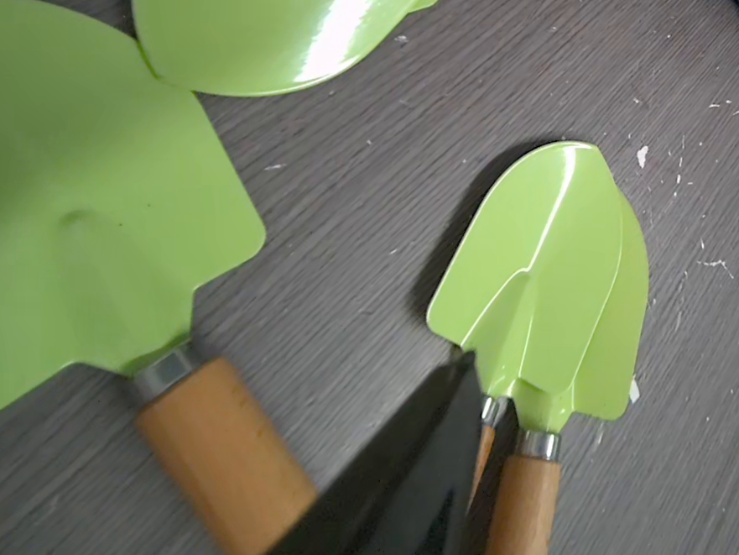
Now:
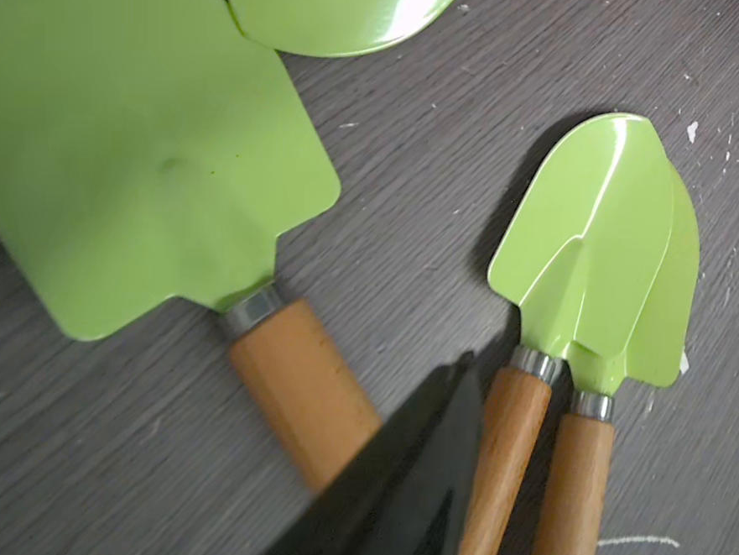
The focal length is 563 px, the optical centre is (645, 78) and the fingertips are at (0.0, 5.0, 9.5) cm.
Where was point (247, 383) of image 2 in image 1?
[158, 451]
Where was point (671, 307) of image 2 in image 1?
[620, 337]
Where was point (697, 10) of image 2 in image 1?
[647, 33]
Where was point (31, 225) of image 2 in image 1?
out of view
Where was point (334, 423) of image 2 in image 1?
[255, 488]
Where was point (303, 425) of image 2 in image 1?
[220, 493]
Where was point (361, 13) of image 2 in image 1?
[287, 49]
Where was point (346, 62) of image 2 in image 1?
[273, 101]
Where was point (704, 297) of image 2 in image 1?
[654, 323]
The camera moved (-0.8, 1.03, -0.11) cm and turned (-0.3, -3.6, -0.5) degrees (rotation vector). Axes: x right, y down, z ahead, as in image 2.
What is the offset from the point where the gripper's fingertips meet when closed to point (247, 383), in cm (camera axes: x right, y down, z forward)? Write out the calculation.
Same point in image 1: (158, 451)
Lens distortion: small
With the camera's turn undone = (158, 451) rotated by (0.3, 3.6, 0.5) degrees = (215, 424)
Parallax in y = 424 - 383 = 41 px
Pixels from centre = 424 - 78 = 346 px
Depth = (focal length * move down - pixels from centre * move ahead) / parallax = (563 * 1.03 - 346 * (-0.11)) / 41 = (579.89 - (-38.06)) / 41 = 617.95 / 41 = 15.1 cm
Right of the camera ~ -10.7 cm
Down from the camera ~ 7.7 cm
Offset = (right, down, depth) - fingertips = (-10.7, 7.7, 15.1) - (0.0, 5.0, 9.5) = (-10.7, 2.7, 5.6) cm
Between the fingers? no
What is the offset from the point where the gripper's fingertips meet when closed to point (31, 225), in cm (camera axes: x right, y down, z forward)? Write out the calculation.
Same point in image 1: out of view, so can't triangulate
Depth ~ 14.1 cm
Right of the camera ~ -15.4 cm
Down from the camera ~ 3.5 cm
Offset = (right, down, depth) - fingertips = (-15.4, 3.5, 14.1) - (0.0, 5.0, 9.5) = (-15.4, -1.5, 4.6) cm
Between the fingers? no
